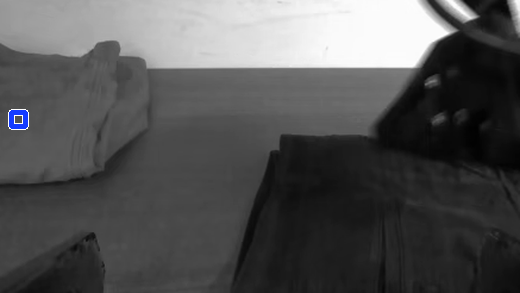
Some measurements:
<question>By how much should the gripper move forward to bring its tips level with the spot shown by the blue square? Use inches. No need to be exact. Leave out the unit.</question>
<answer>12</answer>
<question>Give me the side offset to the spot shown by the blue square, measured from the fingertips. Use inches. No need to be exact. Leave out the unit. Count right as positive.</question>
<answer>-12</answer>
